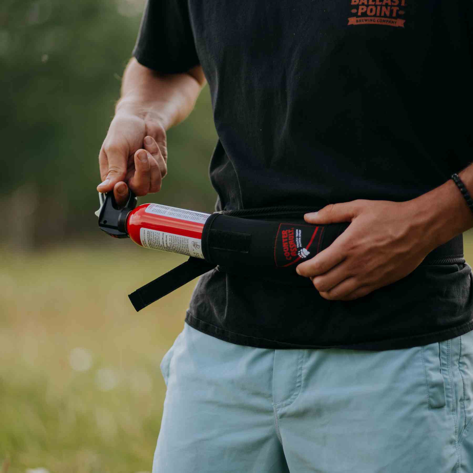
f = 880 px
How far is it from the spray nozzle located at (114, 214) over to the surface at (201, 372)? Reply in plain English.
Around 237mm.
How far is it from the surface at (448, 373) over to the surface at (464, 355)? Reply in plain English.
Around 36mm.
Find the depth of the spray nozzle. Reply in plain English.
Estimated at 1162mm.
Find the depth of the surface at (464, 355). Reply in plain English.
I'd estimate 1031mm.
